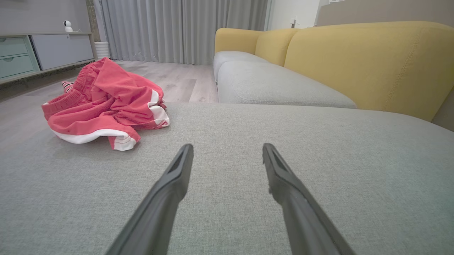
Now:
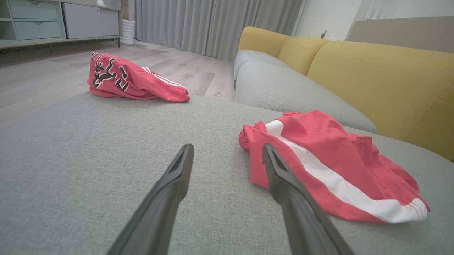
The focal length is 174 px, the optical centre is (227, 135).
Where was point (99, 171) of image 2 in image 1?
[84, 187]
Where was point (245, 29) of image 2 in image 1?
[218, 31]
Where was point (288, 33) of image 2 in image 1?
[260, 29]
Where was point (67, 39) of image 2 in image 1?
[41, 70]
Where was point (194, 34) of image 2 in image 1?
[169, 44]
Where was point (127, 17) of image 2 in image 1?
[98, 39]
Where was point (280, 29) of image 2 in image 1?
[251, 26]
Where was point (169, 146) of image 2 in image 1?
[149, 153]
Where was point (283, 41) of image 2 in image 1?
[257, 37]
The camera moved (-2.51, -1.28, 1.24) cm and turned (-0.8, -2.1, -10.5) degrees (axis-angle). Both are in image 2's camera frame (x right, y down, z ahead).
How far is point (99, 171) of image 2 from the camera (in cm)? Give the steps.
Match in image 1: (84, 187)
Lens distortion: too large to triangulate
Estimated depth: about 19.1 cm
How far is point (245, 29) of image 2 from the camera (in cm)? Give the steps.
Match in image 1: (218, 31)
Lens distortion: small
Corrected for the turn = (218, 31) rotated by (0.8, 2.1, 10.5) degrees = (244, 28)
Shift in x = 244 - 245 = -1 px, too small to triangulate
Estimated depth: about 264.4 cm
